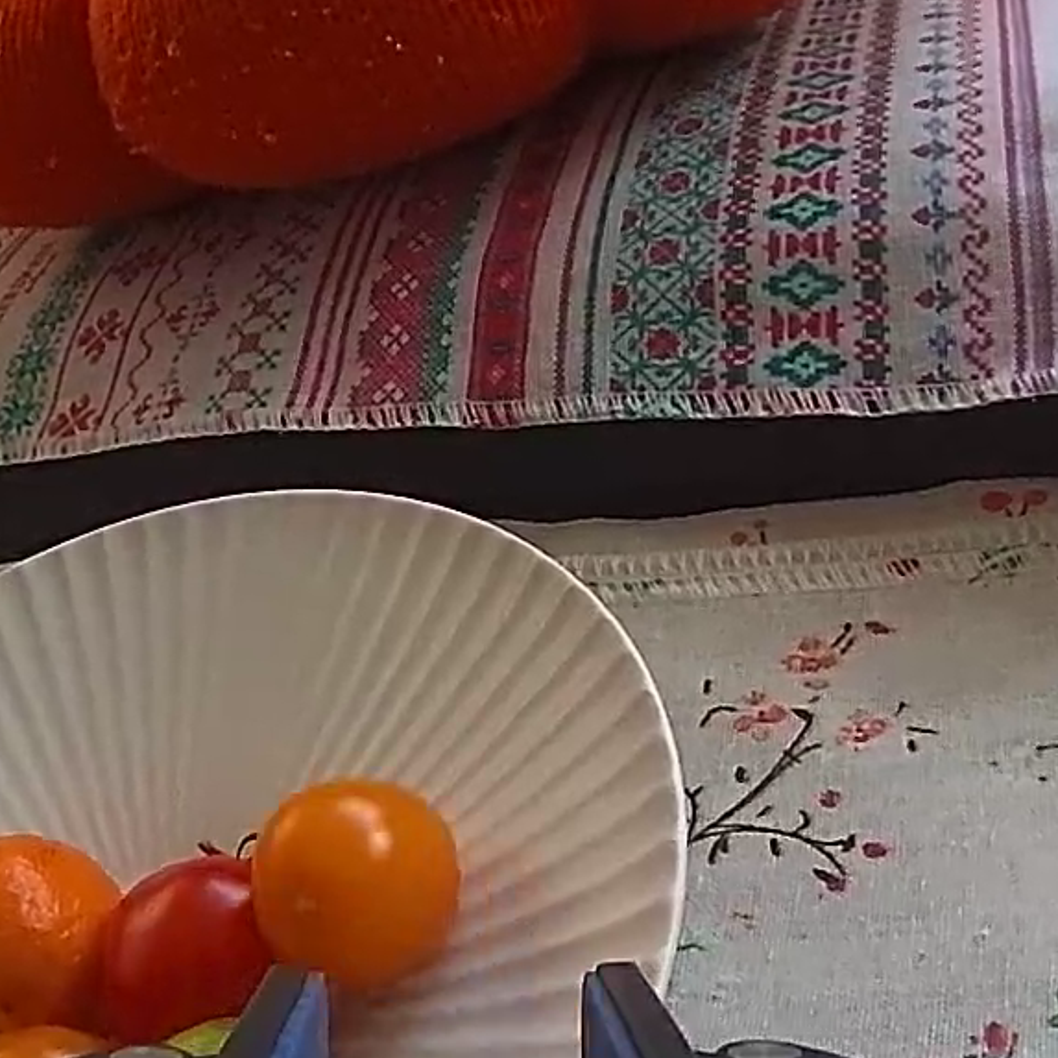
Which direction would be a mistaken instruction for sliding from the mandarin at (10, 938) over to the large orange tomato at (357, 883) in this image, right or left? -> left
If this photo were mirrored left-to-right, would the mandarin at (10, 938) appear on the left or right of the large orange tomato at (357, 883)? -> right
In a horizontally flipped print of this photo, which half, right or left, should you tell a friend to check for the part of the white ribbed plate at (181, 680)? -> right
